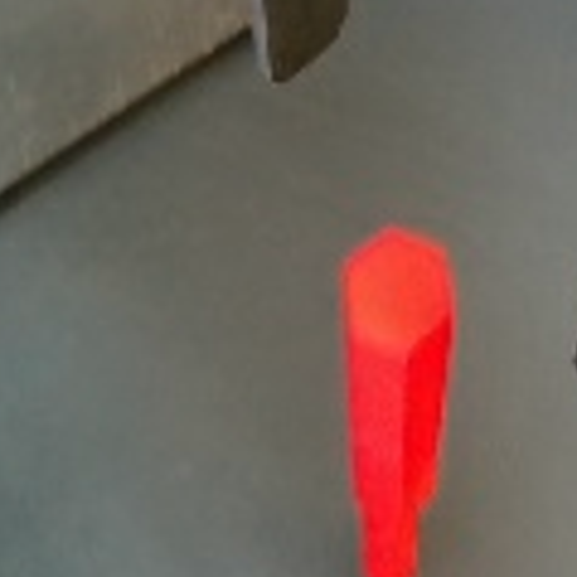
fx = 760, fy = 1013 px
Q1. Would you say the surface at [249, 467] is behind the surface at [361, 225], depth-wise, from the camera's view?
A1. Nope.

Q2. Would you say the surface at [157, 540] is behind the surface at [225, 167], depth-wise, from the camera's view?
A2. Nope.

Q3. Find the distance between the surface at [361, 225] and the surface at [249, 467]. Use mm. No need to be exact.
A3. Approx. 84 mm.

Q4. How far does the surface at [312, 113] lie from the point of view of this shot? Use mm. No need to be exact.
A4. Approx. 316 mm.

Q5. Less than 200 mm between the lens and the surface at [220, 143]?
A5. Nope.

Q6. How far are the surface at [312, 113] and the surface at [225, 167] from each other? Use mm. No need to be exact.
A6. Approx. 41 mm.

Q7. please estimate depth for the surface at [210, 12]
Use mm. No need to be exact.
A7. Approx. 327 mm.

